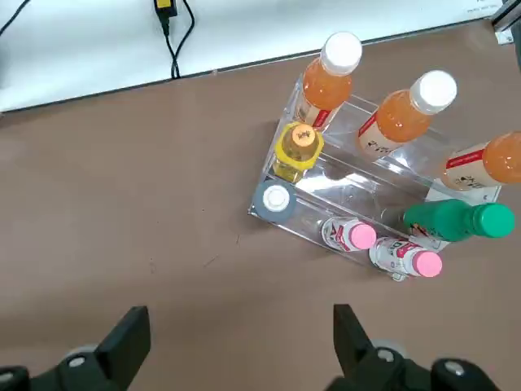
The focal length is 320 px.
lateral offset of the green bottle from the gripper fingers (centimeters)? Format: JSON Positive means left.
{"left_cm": -28.1}

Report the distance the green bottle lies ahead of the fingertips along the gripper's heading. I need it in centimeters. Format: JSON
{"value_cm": 30.1}

